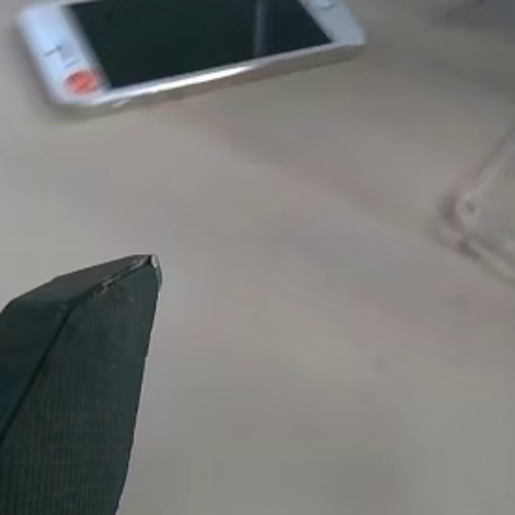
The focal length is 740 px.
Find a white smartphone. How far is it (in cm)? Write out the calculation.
Location: (177, 39)
Endpoints: (33, 60), (350, 14)
Apparent size = √((350 - 33)² + (60 - 14)²) = 320 px
Real size ≈ 11.9 cm
Depth = focal length × real size / apparent size = 740 × 11.9 / 320 = 27.5 cm
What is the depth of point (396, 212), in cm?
23.8
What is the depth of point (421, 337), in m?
0.207
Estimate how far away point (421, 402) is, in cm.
19.2
